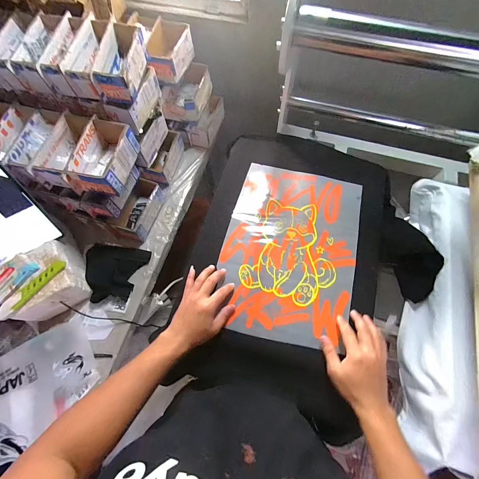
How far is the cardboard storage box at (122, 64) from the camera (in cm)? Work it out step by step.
Opposite edges: (133, 25), (108, 103)
Real size ≈ 18.8 cm
Size in the image = √((133 - 108)² + (103 - 25)²) = 82 px
Focal length ≈ 240 px
Depth = focal length · real size / size in the image = 240 · 18.8 / 82 = 55.0 cm
